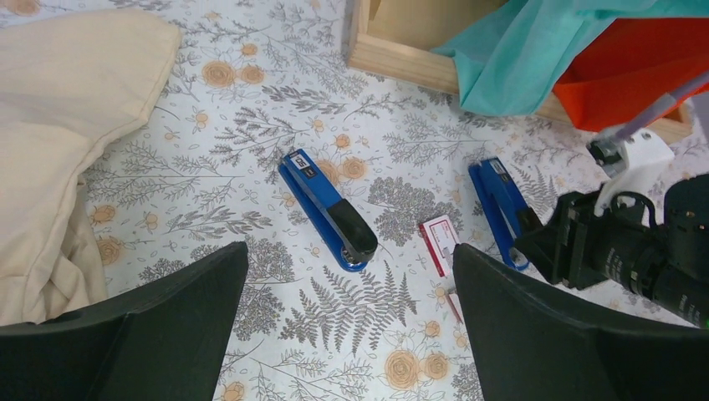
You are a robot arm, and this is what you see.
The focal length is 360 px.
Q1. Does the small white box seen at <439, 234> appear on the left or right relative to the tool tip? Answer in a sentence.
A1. Measured against the claw, the small white box seen at <439, 234> lies right.

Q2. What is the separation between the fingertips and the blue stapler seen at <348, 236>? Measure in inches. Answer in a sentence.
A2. The gap from the gripper tips to the blue stapler seen at <348, 236> is around 8.3 in.

